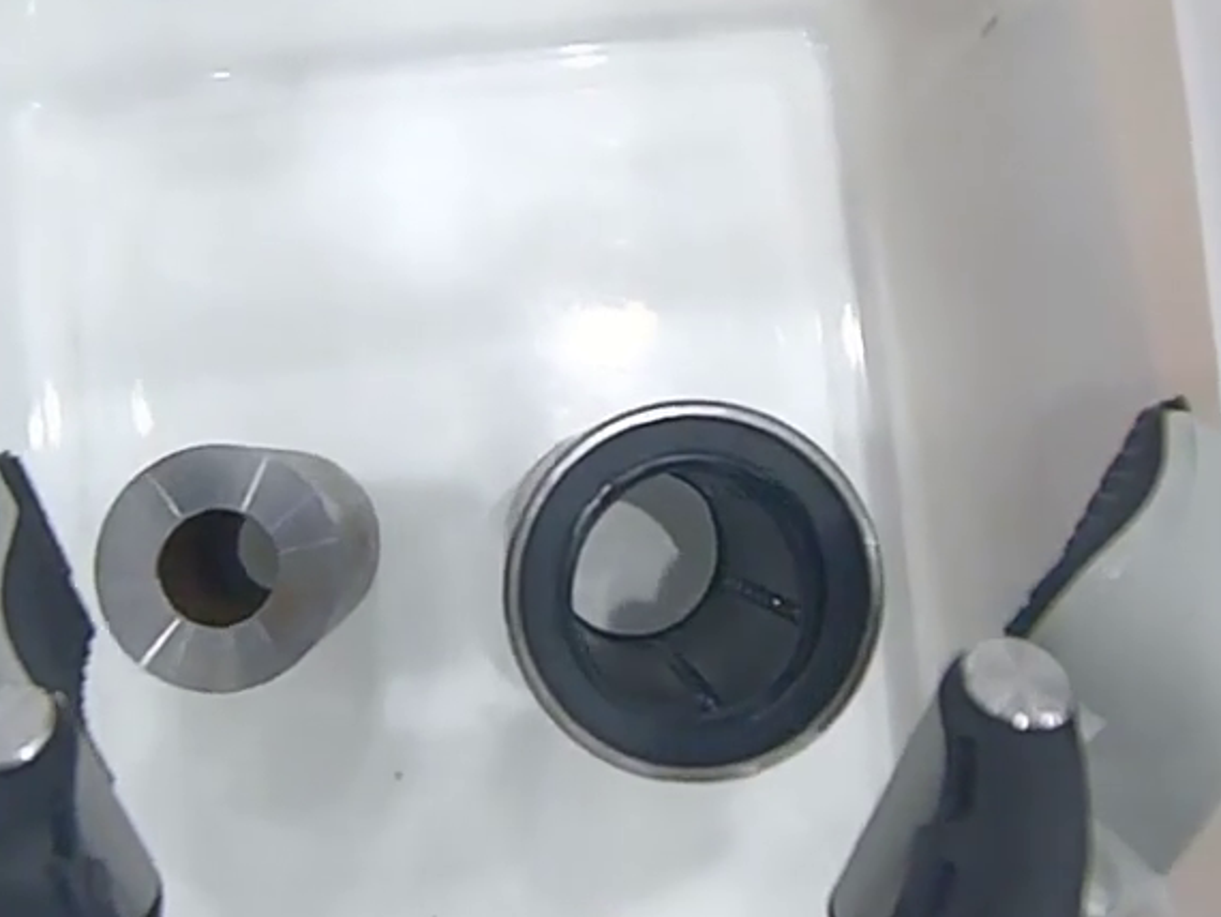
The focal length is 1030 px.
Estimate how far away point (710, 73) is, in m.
0.210
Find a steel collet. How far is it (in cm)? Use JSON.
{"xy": [232, 575], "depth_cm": 16.1}
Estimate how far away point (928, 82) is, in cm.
18.2
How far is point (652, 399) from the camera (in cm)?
20.8
